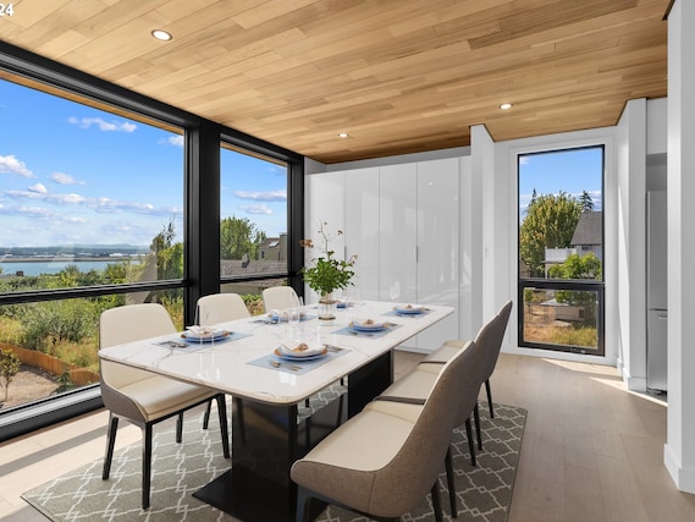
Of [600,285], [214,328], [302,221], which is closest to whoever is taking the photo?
[214,328]

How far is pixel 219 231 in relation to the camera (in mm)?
4014

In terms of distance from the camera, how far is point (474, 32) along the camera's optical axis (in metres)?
2.31

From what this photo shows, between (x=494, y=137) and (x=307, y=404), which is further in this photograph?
(x=494, y=137)

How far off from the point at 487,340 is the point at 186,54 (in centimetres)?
251

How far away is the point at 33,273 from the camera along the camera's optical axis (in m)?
2.85

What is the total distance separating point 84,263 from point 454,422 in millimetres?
2985

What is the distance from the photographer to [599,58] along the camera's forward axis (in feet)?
8.56

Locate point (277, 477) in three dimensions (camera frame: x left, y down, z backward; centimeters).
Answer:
(32, 99, -183)

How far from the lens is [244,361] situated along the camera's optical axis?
69.4 inches

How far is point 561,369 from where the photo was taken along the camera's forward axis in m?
4.06

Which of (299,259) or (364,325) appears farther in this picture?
(299,259)

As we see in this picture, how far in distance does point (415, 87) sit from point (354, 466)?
271cm

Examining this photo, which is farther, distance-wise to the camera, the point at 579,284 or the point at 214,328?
the point at 579,284

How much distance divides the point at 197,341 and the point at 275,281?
301 centimetres

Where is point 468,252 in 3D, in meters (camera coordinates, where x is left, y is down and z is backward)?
(-1.29, -0.09, -4.27)

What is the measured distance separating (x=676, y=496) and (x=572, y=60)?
2.59 meters

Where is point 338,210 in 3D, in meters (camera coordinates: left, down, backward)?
(0.11, -0.64, -5.14)

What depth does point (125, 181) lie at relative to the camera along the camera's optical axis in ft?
11.2

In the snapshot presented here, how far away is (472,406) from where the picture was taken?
197 cm

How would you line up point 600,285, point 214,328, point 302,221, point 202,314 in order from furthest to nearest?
point 302,221 → point 600,285 → point 202,314 → point 214,328

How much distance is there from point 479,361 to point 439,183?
312 cm

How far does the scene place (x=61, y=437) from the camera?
8.71 feet
